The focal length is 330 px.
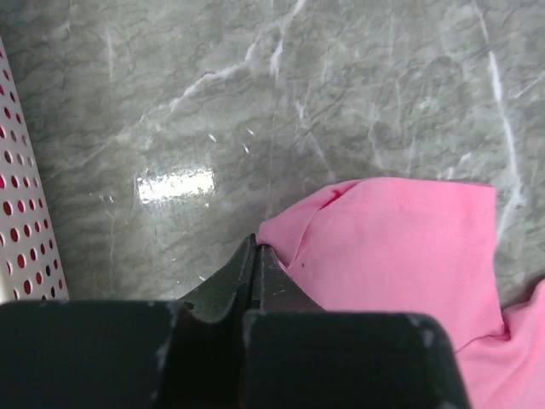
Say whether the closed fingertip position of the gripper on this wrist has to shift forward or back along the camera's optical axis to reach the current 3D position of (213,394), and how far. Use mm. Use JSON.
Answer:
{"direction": "back", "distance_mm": 91}

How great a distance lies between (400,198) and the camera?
20.9 centimetres

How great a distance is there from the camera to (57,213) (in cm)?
19.2

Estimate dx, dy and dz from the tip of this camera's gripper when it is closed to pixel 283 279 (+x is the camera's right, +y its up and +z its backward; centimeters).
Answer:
(0.9, -0.4, 5.3)

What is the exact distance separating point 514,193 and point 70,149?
28.2 cm

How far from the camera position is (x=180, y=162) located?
7.77 inches

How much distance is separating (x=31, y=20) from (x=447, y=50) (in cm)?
24.6

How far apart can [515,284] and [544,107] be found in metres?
0.120

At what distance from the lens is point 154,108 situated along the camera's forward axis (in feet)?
0.635

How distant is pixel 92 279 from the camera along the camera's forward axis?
0.197m

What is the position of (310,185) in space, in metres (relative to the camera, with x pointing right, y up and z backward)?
(0.024, 0.013, -0.207)

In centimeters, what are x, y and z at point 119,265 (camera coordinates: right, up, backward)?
(-9.1, -3.5, -19.8)

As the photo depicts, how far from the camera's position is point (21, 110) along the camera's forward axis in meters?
0.185

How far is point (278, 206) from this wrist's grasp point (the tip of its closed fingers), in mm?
60

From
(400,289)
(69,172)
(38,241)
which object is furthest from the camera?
(400,289)

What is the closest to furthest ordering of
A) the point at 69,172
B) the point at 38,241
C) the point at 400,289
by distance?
the point at 38,241 → the point at 69,172 → the point at 400,289

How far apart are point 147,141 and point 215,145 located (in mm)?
40

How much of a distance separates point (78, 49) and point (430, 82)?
0.694ft

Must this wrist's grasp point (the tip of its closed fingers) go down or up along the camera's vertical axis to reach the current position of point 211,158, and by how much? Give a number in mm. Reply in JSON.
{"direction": "up", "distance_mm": 46}

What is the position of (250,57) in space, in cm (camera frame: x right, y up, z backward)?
(-1.2, 8.8, -19.7)

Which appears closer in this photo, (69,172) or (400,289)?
(69,172)

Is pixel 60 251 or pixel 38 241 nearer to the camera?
pixel 38 241

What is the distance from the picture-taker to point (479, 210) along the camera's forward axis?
216mm

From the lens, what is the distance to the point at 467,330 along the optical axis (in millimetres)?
221

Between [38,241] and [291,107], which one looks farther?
[291,107]

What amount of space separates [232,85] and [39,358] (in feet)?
0.614

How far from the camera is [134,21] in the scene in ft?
0.618
